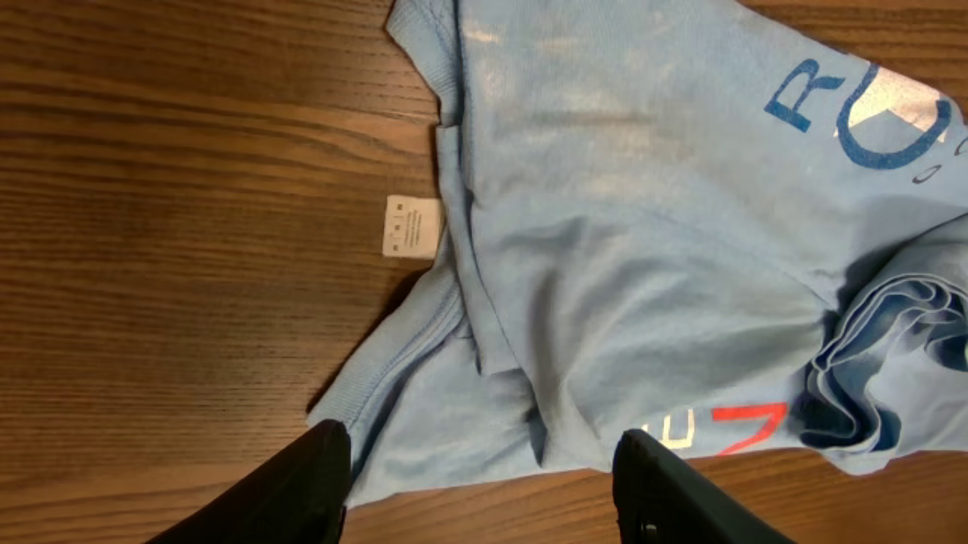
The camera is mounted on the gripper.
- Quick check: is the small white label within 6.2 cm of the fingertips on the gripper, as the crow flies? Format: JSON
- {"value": false}
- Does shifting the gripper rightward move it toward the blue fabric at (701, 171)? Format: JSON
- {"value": true}
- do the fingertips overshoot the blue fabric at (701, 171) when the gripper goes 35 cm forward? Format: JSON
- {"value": true}
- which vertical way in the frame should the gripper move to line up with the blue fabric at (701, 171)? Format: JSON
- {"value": "up"}
